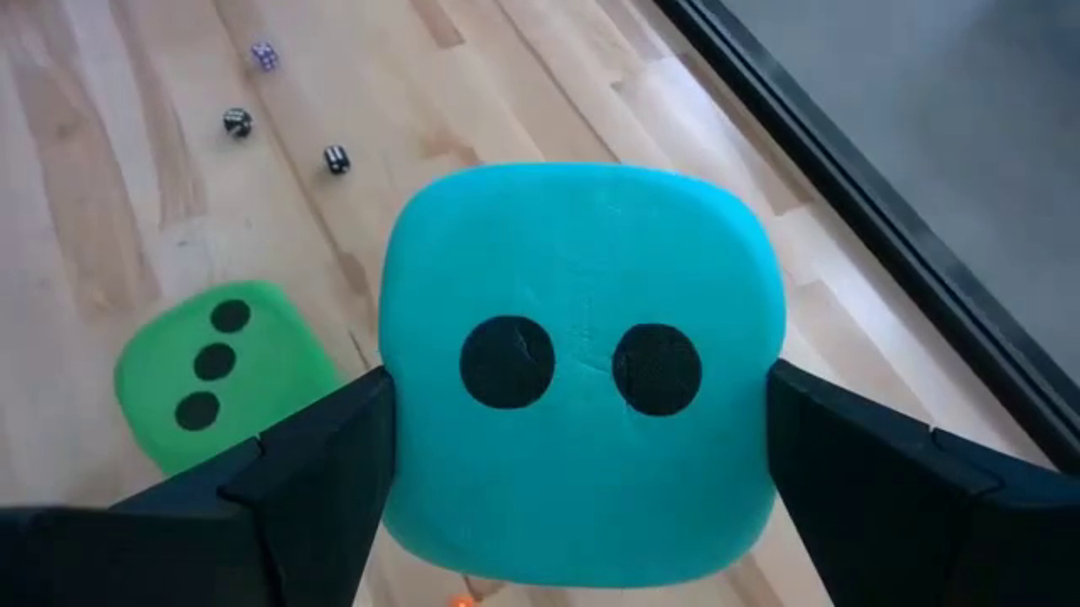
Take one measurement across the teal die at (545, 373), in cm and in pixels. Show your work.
True span ≈ 6.9 cm
Edge pixels: (389, 369), (765, 381)
Span in pixels = √((765 − 389)² + (381 − 369)²) = 376 px
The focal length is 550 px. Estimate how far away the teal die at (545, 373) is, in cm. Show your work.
Depth = focal length × true span ÷ span in pixels = 550 × 6.9 ÷ 376 = 10.1 cm
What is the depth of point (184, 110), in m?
0.384
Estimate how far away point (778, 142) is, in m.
0.444
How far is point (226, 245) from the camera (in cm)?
34.5
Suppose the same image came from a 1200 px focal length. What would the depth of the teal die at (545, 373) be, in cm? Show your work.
Depth = focal length × true span ÷ span in pixels = 1200 × 6.9 ÷ 376 = 22.0 cm
